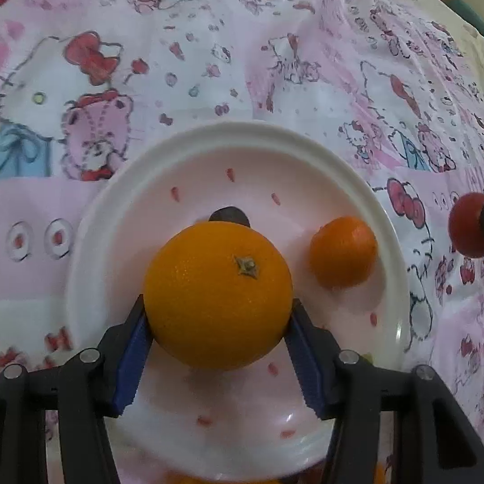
From the white plate at column 237, row 426, is the large orange at column 217, row 286 down or up in the frame?
[A] down
[B] up
Answer: [B]
Is the large orange at column 217, row 286 narrower than a width of 80mm?
[A] No
[B] Yes
Answer: [B]
